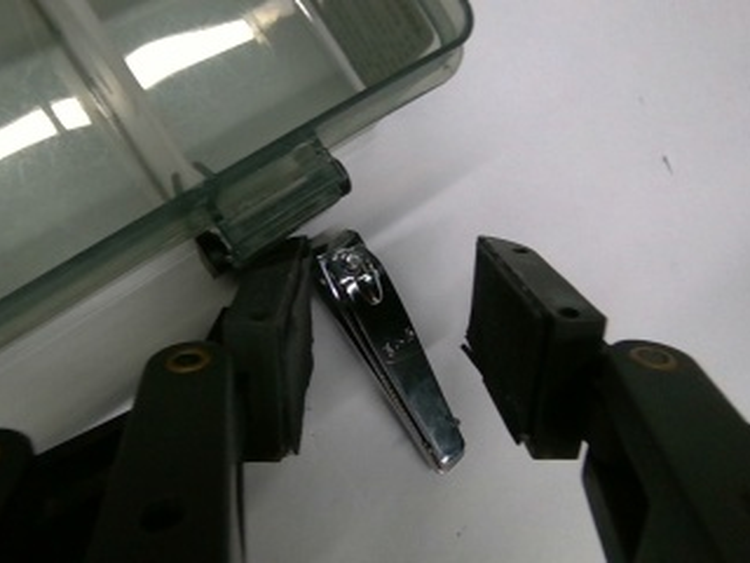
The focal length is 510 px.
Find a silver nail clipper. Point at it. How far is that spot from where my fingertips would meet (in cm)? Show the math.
Where the fingertips would meet: at (406, 290), depth ~ 11.2 cm
Silver nail clipper: at (397, 362), depth ~ 10.9 cm
Forward = object depth - fingertip depth = 10.9 - 11.2 = -0.3 cm
Right of the fingertips ~ -0.2 cm
Down from the fingertips ~ 1.5 cm
Total distance = sqrt(forward**2 + right**2 + down**2) = sqrt((-0.3)**2 + (-0.2)**2 + 1.5**2) = 1.5 cm
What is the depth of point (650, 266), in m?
0.138
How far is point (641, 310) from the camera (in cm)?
13.7
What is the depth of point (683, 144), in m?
0.144
